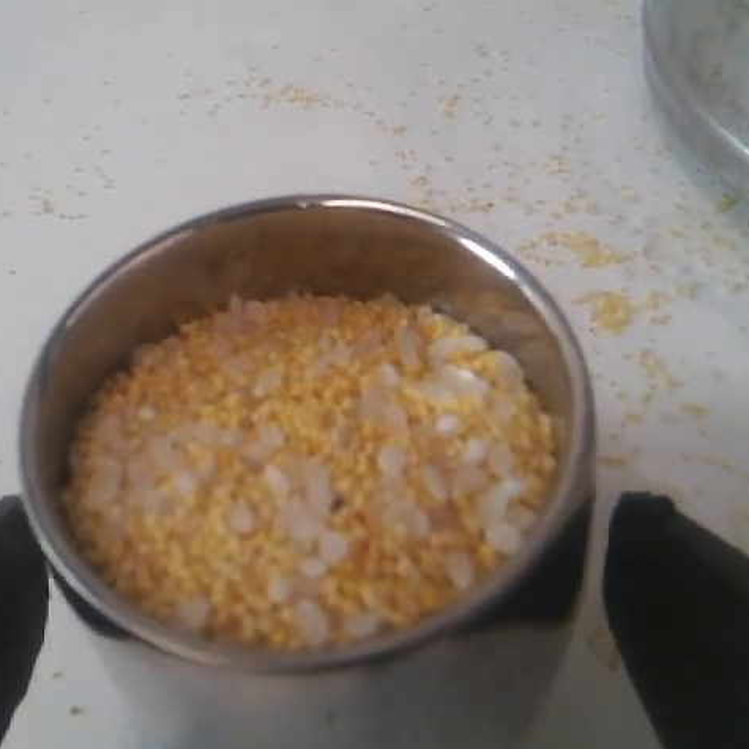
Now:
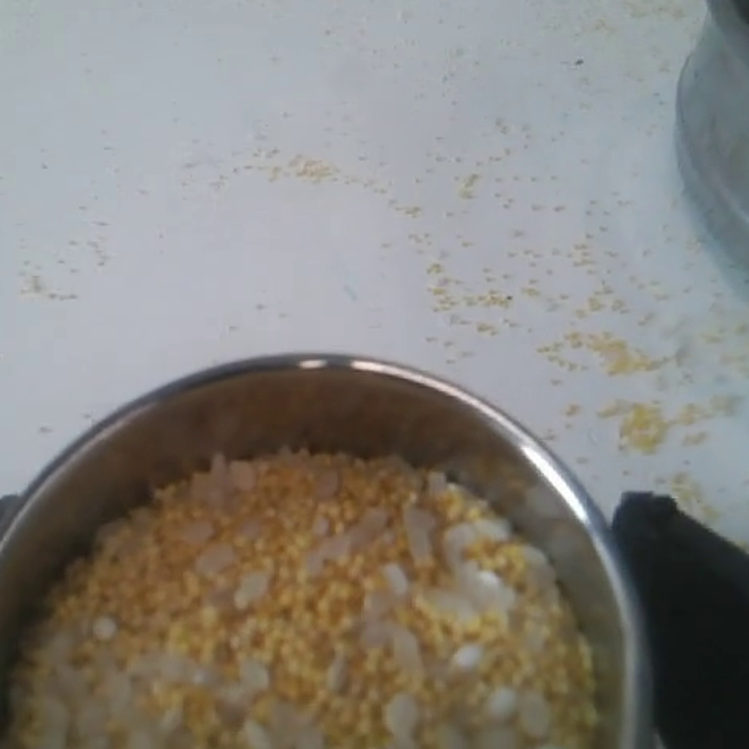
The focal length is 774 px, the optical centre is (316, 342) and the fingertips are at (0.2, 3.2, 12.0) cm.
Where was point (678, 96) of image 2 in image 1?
[644, 13]
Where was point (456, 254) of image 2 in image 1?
[440, 168]
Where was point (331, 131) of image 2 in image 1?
[320, 61]
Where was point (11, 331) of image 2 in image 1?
[26, 248]
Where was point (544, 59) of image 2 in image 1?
out of view
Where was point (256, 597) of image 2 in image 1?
[272, 389]
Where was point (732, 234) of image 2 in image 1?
[696, 135]
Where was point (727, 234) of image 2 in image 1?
[692, 135]
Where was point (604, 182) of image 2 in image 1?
[578, 98]
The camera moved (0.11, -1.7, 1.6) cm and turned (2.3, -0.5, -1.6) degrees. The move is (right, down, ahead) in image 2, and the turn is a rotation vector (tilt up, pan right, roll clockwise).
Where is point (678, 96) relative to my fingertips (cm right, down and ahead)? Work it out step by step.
In image 1: (644, 13)
Lens distortion: small
Without the rotation = (644, 13) rotated by (-2.3, 0.5, 1.6) degrees = (655, 57)
Parallax in y = 57 - 96 = -39 px
Pixels from centre = 57 - 342 = -285 px
Depth = (focal length * move down - pixels from centre * move ahead) / parallax = (774 * (-1.7) - (-285) * 1.6) / (-39) = (-1315.8 - (-456)) / (-39) = -859.8 / (-39) = 22.0 cm
Right of the camera ~ 10.2 cm
Down from the camera ~ -6.8 cm
Offset = (right, down, depth) - fingertips = (10.2, -6.8, 22.0) - (0.2, 3.2, 12.0) = (10.0, -10.0, 10.0) cm
Between the fingers? no
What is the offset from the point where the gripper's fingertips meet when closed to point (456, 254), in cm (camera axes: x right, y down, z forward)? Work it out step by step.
In image 1: (440, 168)
Lens distortion: small
Without the rotation = (440, 168) rotated by (-2.3, 0.5, 1.6) degrees = (450, 204)
Parallax in y = 204 - 254 = -50 px
Pixels from centre = 204 - 342 = -138 px
Depth = (focal length * move down - pixels from centre * move ahead) / parallax = (774 * (-1.7) - (-138) * 1.6) / (-50) = (-1315.8 - (-220.8)) / (-50) = -1095 / (-50) = 21.9 cm
Right of the camera = (x - centre x) * depth / focal length = (456 - 316) * 21.9 / 774 = 4.0 cm
Down from the camera = (y - centre y) * depth / focal length = (254 - 342) * 21.9 / 774 = -2.5 cm
Offset = (right, down, depth) - fingertips = (4.0, -2.5, 21.9) - (0.2, 3.2, 12.0) = (3.8, -5.7, 9.9) cm
Between the fingers? no
